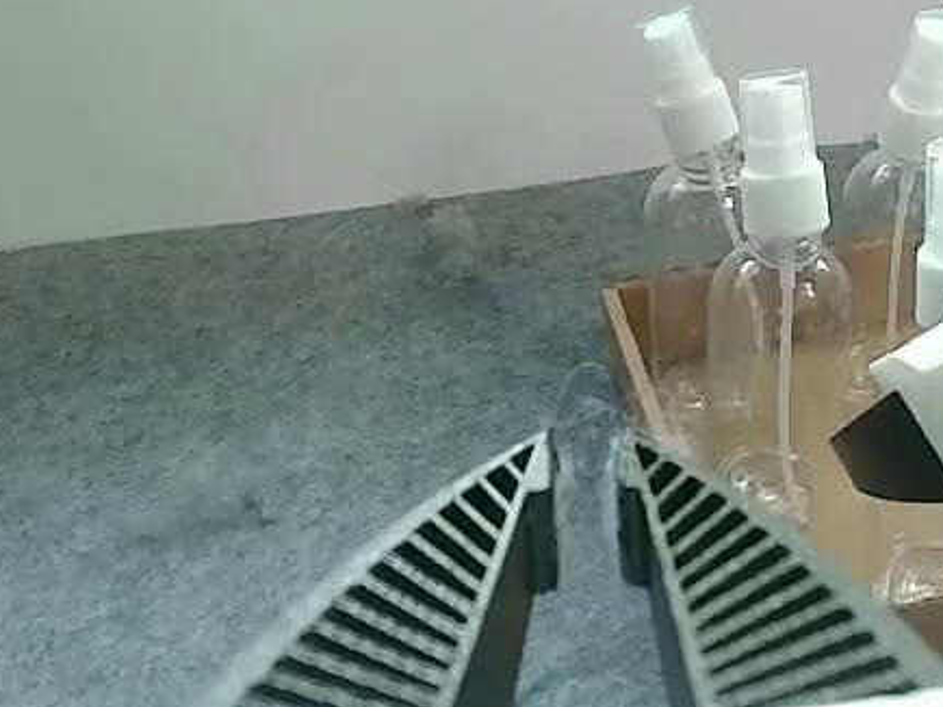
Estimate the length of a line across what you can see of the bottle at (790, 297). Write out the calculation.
Physical size ≈ 4.0 cm
Opposite edges: (709, 297), (850, 297)
Size in the image = 850 − 709 = 141 px
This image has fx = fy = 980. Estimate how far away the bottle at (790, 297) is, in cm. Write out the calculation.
Distance = focal length × physical size ÷ size in the image = 980 × 4.0 ÷ 141 = 27.8 cm
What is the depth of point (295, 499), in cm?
33.9
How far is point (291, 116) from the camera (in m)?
0.466
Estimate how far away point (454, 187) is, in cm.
50.0
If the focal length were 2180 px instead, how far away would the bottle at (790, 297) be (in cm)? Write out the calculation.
Distance = focal length × physical size ÷ size in the image = 2180 × 4.0 ÷ 141 = 61.8 cm
